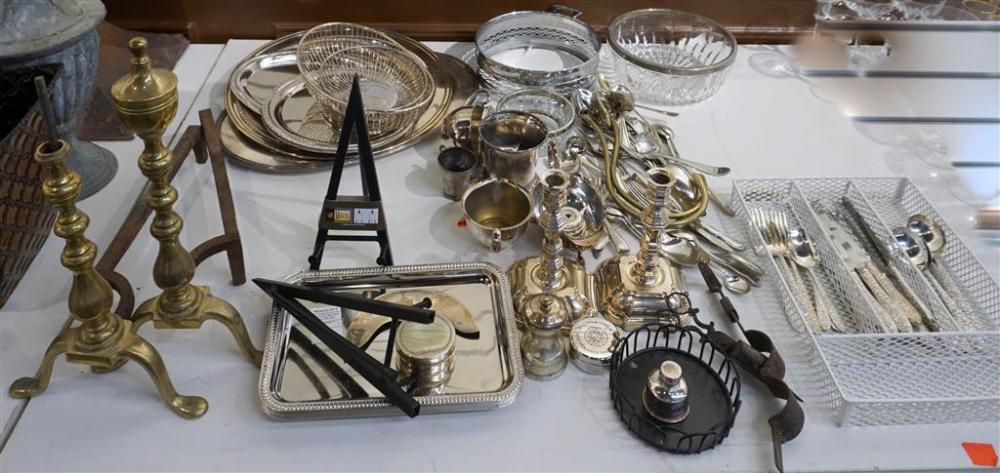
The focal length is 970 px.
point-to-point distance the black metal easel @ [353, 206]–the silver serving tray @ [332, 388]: 0.26 metres.
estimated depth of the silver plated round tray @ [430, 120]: 1.69 metres.
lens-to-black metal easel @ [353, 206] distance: 1.33 metres.
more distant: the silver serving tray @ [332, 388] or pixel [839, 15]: Pixel [839, 15].
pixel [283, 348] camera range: 1.26 metres.
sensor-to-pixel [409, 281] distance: 1.36 metres.
